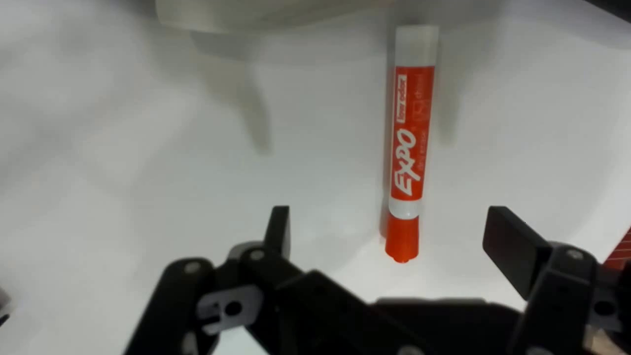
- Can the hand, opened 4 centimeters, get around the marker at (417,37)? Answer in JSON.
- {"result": true}
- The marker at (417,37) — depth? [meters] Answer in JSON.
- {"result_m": 0.157}
